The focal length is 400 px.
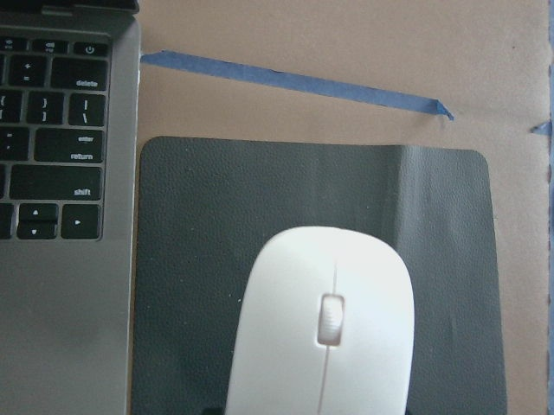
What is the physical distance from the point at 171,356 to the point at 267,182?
0.103m

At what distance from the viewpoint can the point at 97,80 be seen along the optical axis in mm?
205

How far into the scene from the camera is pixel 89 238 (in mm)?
195

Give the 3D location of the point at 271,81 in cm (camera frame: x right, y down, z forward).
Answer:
(-0.3, -7.4, 23.3)

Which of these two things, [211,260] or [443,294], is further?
[443,294]

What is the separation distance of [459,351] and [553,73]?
0.199 m

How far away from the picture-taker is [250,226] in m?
0.218

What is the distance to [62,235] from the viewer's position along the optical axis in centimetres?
19.3

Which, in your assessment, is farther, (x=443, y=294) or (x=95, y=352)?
(x=443, y=294)

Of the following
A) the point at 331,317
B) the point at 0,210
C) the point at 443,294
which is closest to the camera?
the point at 331,317

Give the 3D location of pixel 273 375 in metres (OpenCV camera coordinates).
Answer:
(-0.001, 0.048, 0.117)

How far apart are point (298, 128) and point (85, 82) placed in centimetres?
11.4

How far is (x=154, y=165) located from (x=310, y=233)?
114 millimetres

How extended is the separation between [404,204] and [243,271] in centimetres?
10.2

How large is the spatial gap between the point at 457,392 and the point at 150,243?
0.190 m

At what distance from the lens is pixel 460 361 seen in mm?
231

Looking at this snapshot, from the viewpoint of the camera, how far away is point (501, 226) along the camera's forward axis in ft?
0.819

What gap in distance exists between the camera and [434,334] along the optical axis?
0.756 ft

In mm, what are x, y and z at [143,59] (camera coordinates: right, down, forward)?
(-73, -83, 220)

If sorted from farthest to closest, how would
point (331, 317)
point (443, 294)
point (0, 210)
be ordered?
point (443, 294), point (0, 210), point (331, 317)

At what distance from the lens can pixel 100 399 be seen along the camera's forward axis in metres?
0.187

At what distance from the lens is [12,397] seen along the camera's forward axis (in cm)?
18.0

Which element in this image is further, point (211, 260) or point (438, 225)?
point (438, 225)
